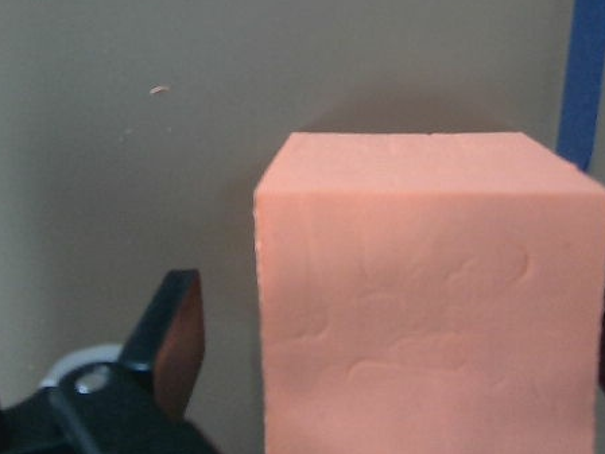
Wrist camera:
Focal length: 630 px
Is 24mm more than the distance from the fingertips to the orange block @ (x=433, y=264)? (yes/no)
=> no
